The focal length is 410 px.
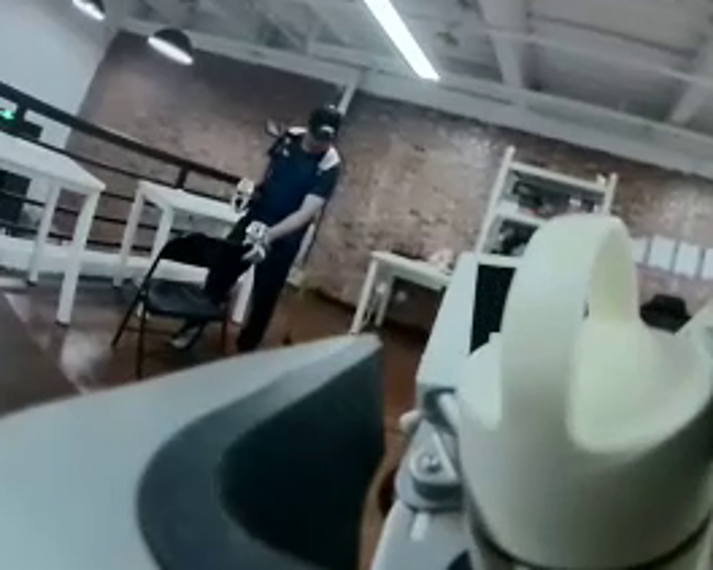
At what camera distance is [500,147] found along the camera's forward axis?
11.886 feet

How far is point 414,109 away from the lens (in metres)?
3.95

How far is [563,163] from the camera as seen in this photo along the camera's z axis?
133.71 inches

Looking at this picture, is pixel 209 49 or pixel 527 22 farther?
pixel 209 49

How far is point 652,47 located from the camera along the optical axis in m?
1.99

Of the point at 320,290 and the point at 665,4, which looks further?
the point at 320,290

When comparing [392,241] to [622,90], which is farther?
[392,241]

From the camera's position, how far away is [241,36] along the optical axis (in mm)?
4486

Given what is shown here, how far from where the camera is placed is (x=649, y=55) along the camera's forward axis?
2.09 meters

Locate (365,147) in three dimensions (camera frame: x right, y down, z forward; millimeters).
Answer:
(39, -1371, 4178)

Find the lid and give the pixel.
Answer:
(590, 401)

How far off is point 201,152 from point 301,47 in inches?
64.75

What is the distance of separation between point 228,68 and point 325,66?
131.4cm

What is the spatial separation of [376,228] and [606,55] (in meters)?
2.70

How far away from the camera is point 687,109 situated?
2.30m

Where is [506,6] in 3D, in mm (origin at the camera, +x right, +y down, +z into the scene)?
(818, -1736, 2071)

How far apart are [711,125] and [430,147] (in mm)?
2794

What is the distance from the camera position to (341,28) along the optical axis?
11.416 feet
